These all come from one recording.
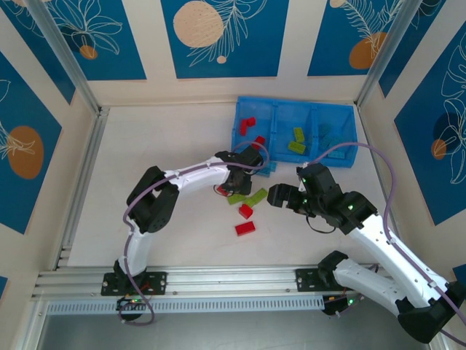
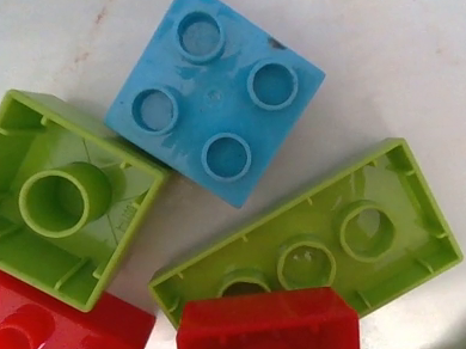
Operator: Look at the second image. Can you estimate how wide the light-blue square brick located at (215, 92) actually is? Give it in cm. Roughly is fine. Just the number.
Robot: 3
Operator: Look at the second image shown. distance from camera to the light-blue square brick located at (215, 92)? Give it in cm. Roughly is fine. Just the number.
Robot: 9
